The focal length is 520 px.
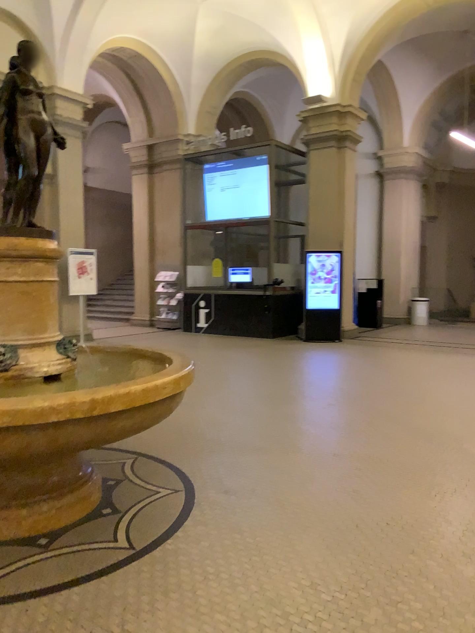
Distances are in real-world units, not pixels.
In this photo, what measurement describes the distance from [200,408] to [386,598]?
300cm

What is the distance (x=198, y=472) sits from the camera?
11.2 feet

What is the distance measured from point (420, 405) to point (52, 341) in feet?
11.6

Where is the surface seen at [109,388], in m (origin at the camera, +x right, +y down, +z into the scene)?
(-0.57, 0.35, 2.33)

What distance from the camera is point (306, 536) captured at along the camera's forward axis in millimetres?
2580

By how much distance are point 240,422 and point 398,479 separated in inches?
62.0

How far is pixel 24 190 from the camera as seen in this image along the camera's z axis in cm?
289

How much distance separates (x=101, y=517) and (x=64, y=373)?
31.0 inches

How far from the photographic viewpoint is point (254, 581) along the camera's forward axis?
7.26ft

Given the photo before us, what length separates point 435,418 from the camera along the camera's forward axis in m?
4.57

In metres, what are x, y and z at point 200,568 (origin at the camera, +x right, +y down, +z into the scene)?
(-0.16, 1.14, 2.30)

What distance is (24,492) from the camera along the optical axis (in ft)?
8.77

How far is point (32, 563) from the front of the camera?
235 centimetres

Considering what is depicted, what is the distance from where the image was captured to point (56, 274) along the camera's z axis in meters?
2.91

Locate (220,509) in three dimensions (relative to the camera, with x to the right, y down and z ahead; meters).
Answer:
(-0.09, 1.10, 2.88)

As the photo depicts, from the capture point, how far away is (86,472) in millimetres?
2975

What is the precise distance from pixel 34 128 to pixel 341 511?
266cm

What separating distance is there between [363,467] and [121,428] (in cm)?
181
